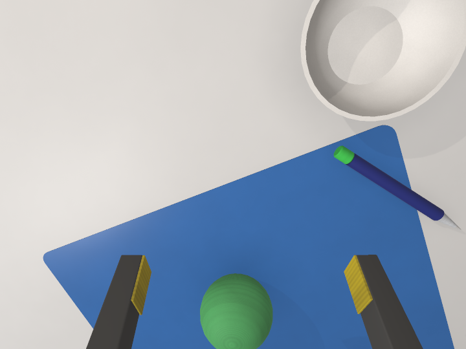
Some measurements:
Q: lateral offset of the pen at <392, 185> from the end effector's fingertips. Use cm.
right 11.7 cm

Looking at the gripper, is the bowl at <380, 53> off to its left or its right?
right

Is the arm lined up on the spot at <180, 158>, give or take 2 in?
no

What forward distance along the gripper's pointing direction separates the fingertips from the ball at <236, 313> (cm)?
1.5 cm

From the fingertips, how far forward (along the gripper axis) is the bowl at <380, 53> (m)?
0.130 m

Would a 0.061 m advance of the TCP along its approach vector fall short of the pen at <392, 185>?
yes

